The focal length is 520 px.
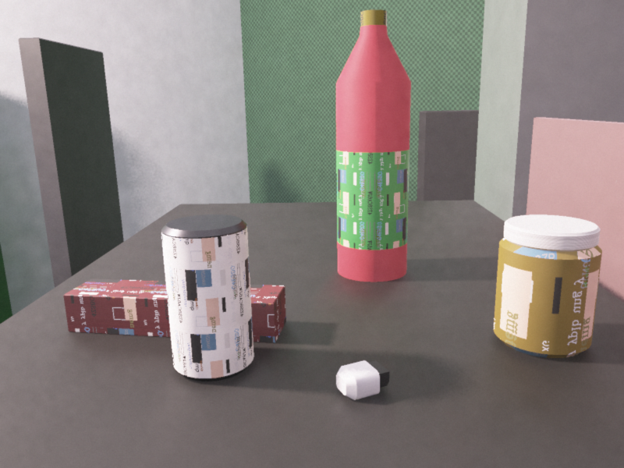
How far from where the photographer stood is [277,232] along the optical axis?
887 mm

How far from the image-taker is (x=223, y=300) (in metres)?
0.397

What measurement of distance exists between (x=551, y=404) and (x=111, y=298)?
382 mm

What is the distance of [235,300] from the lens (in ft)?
1.323

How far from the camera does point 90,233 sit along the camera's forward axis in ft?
6.710

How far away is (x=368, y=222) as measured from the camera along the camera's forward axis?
2.025ft

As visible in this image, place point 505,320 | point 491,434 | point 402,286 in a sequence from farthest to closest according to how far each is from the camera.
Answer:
1. point 402,286
2. point 505,320
3. point 491,434

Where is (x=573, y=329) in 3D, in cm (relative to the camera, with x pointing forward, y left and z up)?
(42.6, -21.3, -7.8)

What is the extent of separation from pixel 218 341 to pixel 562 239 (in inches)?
10.99

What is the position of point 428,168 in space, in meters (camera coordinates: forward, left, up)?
(2.131, -0.473, 0.264)

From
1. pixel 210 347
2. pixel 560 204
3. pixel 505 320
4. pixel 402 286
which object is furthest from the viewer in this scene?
pixel 560 204

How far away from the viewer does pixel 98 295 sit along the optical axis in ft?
1.628

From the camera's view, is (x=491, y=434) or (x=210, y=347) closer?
(x=491, y=434)

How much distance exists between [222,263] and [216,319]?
4.4 cm

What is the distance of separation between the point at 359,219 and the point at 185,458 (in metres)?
0.361

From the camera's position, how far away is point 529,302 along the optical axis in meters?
0.430

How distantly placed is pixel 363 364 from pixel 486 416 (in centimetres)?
9.2

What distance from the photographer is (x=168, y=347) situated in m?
0.473

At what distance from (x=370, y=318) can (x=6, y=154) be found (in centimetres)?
257.2

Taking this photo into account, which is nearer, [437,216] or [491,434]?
[491,434]

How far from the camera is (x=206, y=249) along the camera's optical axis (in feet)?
1.257

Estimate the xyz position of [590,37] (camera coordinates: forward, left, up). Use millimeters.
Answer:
(1244, -659, 467)
